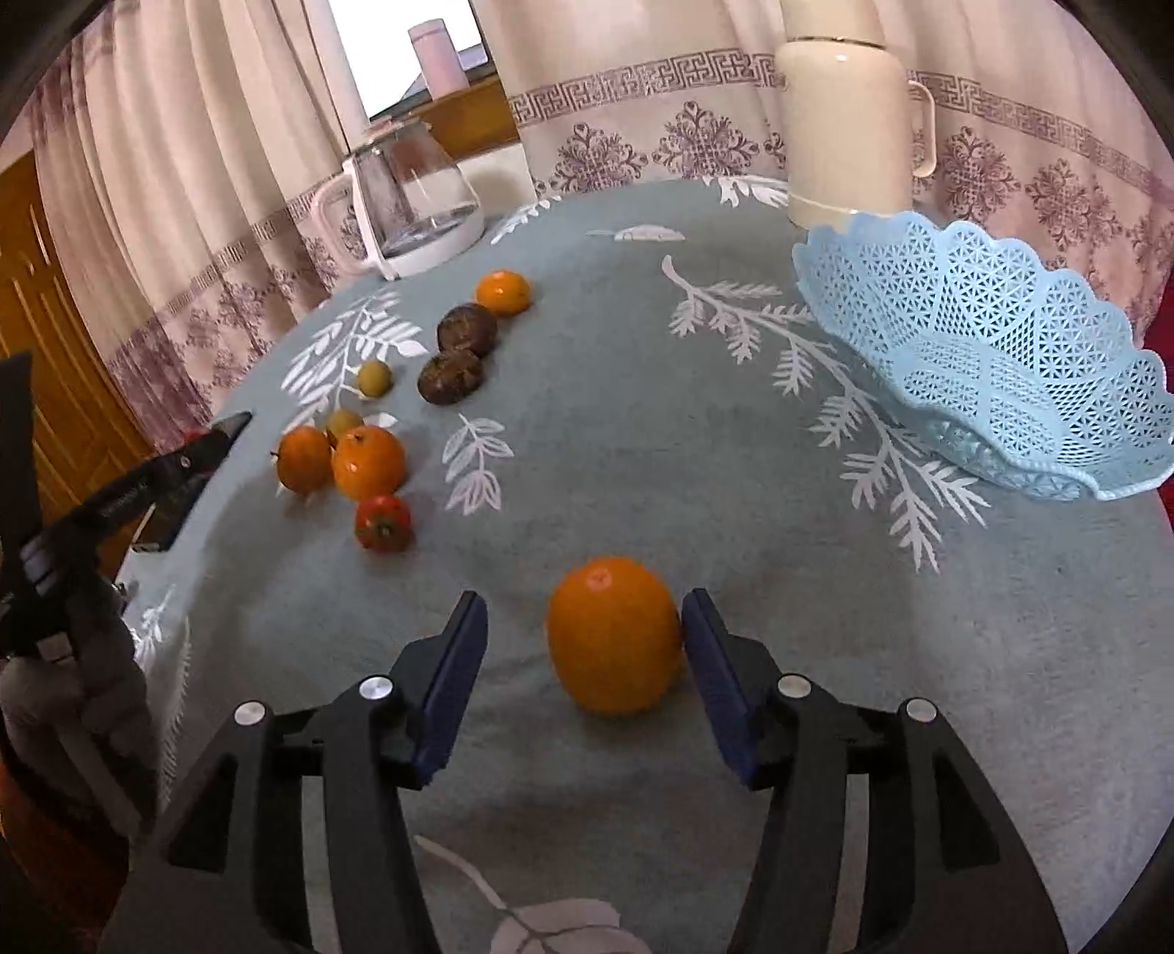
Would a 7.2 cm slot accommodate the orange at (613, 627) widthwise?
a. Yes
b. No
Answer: a
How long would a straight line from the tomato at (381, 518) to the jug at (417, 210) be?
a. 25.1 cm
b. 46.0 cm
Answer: b
